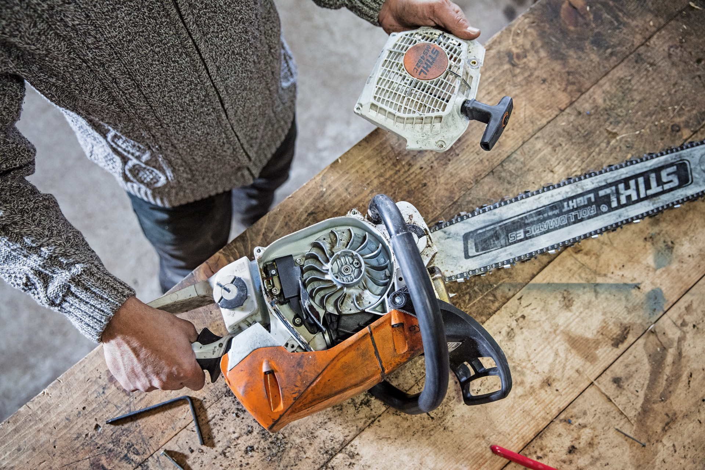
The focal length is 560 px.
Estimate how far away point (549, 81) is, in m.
0.974
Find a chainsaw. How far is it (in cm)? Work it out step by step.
Pixel: (340, 318)
Endpoints: (151, 304), (490, 335)
Span in pixels = sqrt((490 - 151)^2 + (335 - 304)^2) = 340 px
True span: about 43.9 cm
Distance from the camera = focal length * true span / span in pixels = 560 * 43.9 / 340 = 72.3 cm
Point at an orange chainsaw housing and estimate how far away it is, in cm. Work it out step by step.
Pixel: (321, 371)
Endpoints: (238, 399), (419, 338)
Span in pixels = sqrt((419 - 238)^2 + (399 - 338)^2) = 191 px
True span: about 24.0 cm
Distance from the camera = focal length * true span / span in pixels = 560 * 24.0 / 191 = 70.4 cm
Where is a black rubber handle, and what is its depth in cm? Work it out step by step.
Pixel: (422, 311)
Endpoints: (387, 196), (428, 410)
Span in pixels = sqrt((428 - 387)^2 + (410 - 196)^2) = 218 px
True span: about 24.4 cm
Distance from the camera = focal length * true span / span in pixels = 560 * 24.4 / 218 = 62.7 cm
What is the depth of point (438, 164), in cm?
93.7
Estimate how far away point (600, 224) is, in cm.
89.8
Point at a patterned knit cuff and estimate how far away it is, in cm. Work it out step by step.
Pixel: (94, 301)
Endpoints: (75, 326), (114, 275)
Span in pixels = sqrt((114 - 75)^2 + (326 - 275)^2) = 64 px
True span: about 7.8 cm
Distance from the camera = focal length * true span / span in pixels = 560 * 7.8 / 64 = 68.2 cm
